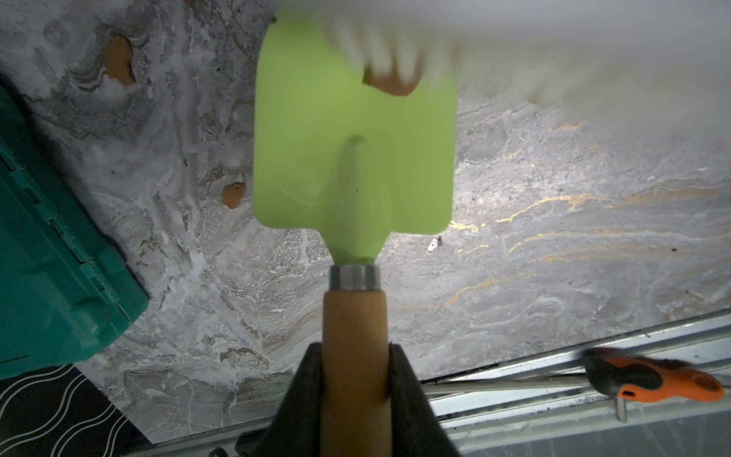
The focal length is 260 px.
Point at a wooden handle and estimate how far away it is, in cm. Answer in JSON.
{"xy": [356, 403], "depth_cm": 6.7}
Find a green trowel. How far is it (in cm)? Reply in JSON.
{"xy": [354, 148], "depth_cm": 9.2}
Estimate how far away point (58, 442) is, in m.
0.313
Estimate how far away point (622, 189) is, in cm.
16.2
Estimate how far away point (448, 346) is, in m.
0.222
